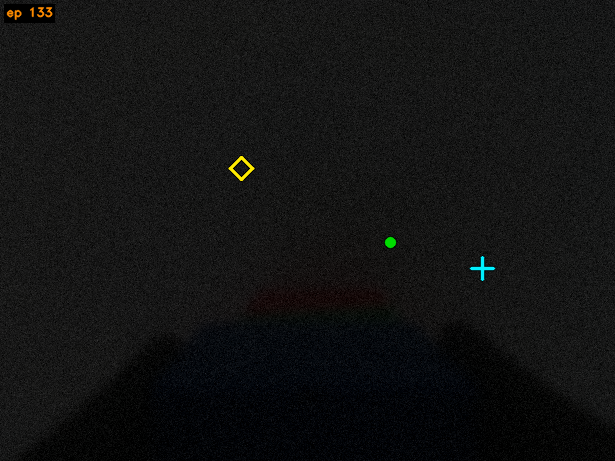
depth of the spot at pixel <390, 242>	0.25 m
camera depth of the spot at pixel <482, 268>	0.25 m
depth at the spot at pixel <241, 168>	0.24 m
